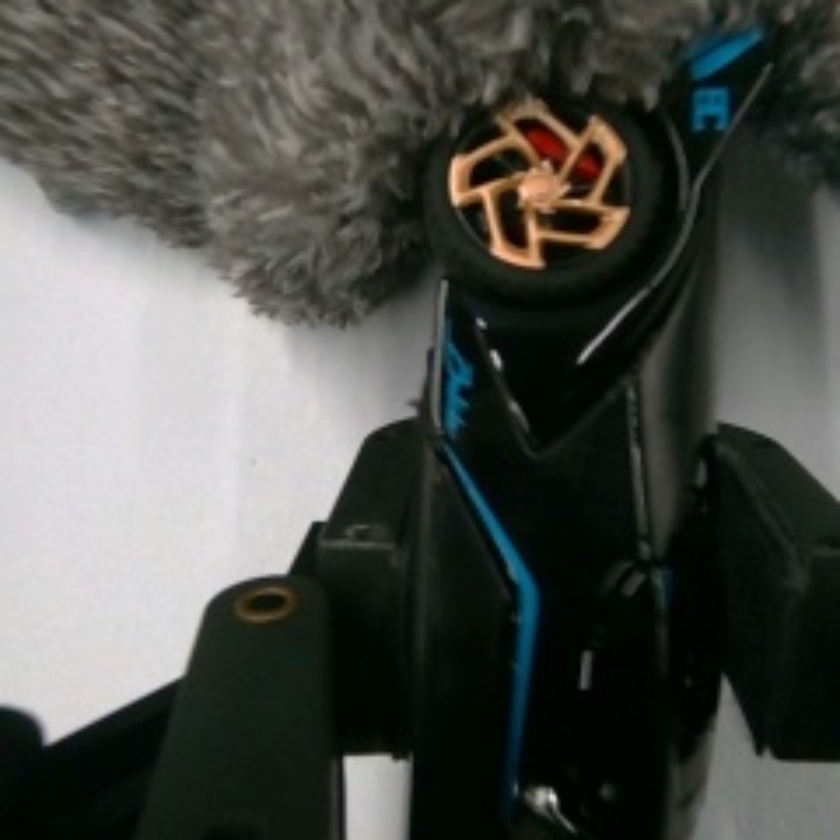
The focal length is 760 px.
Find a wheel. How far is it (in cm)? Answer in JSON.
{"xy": [544, 183], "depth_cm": 5.9}
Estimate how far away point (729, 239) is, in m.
0.140
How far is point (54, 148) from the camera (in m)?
0.116
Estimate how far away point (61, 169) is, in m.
0.120
